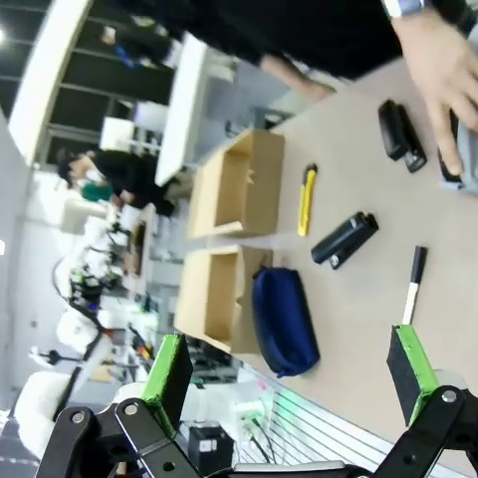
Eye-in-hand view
Is there more horizontal room between the black stapler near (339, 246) and the left edge of the photo than between it and the right edge? Answer: Yes.
If one sentence says the black stapler is not left of centre and another says the black stapler is not right of centre, which sentence is correct, the second or the first? Answer: The first.
